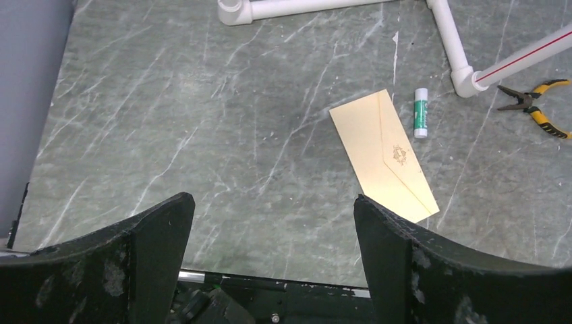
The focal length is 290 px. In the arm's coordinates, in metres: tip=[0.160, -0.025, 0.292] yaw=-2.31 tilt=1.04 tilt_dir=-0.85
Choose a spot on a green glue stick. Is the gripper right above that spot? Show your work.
Green glue stick: at (419, 129)
Spot straight below the gripper: (244, 203)
Gap right in the picture ≈ 0.278 m
Gap up in the picture ≈ 0.122 m
Picture right, in the arm's axes = (cos(yaw), sin(yaw)) = (cos(-2.31), sin(-2.31)) = (-0.674, -0.739)
Picture up, in the arm's axes = (-sin(yaw), cos(yaw)) = (0.739, -0.674)
Move = gap right × picture right + gap up × picture up = 0.278 × (-0.674, -0.739) + 0.122 × (0.739, -0.674) = (-0.097, -0.288) m
New position = tip + move = (0.160, -0.025) + (-0.097, -0.288) = (0.063, -0.313) m
Length of the move = √((-0.097)² + (-0.288)²) = 0.304 m
Lined up (within 0.02 m)? 0.304 ≥ 0.02, so no
